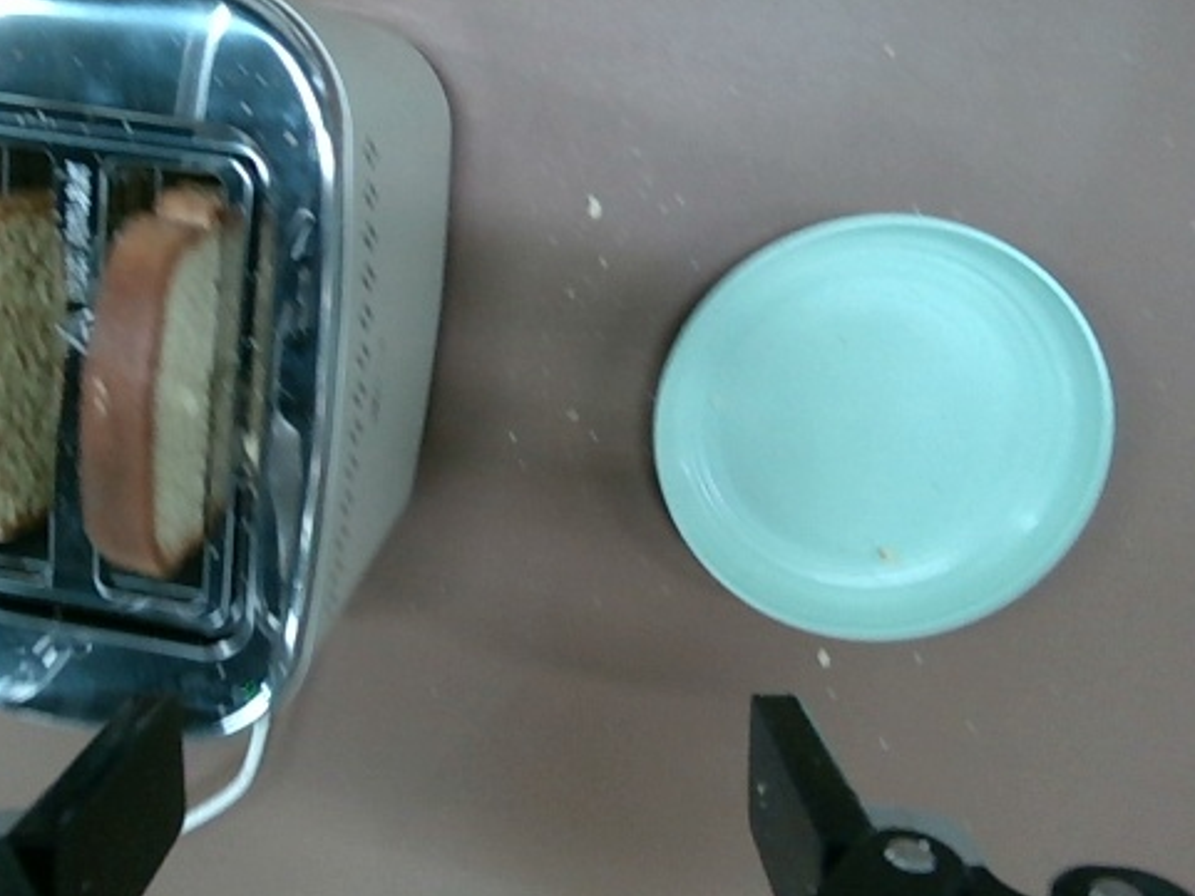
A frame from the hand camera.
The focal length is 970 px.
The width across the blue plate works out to 20.0 cm.
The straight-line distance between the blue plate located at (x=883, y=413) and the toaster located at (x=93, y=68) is 35.3 cm.
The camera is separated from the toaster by 26.4 cm.
